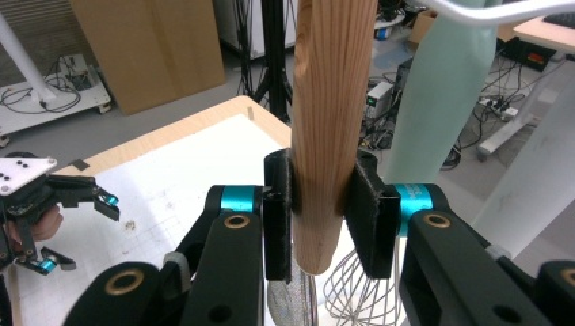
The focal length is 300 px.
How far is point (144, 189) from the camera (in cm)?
58.5
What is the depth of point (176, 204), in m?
0.556
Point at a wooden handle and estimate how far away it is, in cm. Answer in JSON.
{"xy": [336, 22], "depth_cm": 6.7}
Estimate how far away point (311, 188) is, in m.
0.093
